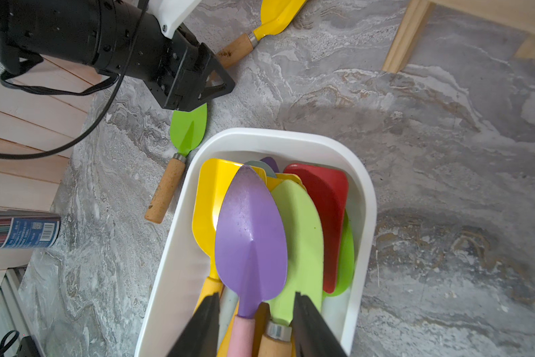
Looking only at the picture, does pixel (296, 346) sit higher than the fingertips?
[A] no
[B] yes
A
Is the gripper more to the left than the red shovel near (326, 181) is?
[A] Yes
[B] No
A
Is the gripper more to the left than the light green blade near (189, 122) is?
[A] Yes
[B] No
B
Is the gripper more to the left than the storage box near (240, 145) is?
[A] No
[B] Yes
A
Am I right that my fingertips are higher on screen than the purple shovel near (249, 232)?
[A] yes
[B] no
B
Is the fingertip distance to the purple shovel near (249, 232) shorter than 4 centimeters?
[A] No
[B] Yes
A
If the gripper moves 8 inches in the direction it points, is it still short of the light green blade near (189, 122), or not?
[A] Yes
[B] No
A
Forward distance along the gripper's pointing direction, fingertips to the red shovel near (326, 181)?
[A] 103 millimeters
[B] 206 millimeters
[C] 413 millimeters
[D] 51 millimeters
A
